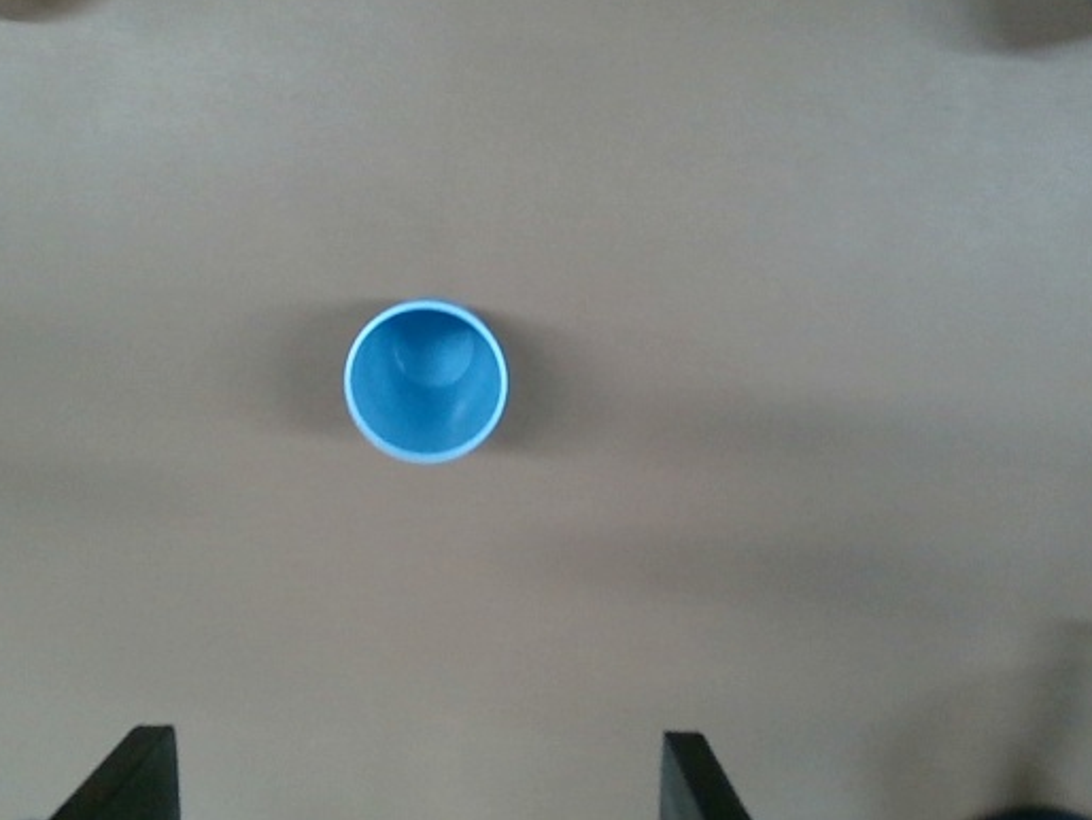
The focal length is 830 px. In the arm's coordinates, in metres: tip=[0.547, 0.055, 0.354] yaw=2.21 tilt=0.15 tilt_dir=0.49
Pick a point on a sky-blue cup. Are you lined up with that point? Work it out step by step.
Sky-blue cup: at (425, 372)
Going straight down, the gripper lands at: (465, 435)
Gap right in the picture ≈ -0.027 m
Gap up in the picture ≈ 0.017 m
Picture right, in the arm's axes = (cos(yaw), sin(yaw)) = (cos(2.21), sin(2.21)) = (-0.597, 0.803)
Picture up, in the arm's axes = (-sin(yaw), cos(yaw)) = (-0.803, -0.597)
Move = gap right × picture right + gap up × picture up = -0.027 × (-0.597, 0.803) + 0.017 × (-0.803, -0.597) = (0.002, -0.032) m
Goal = tip + move = (0.547, 0.055) + (0.002, -0.032) = (0.549, 0.023) m
Length of the move = √(0.002² + (-0.032)²) = 0.032 m
Lined up (within 0.02 m)? 0.032 ≥ 0.02, so no
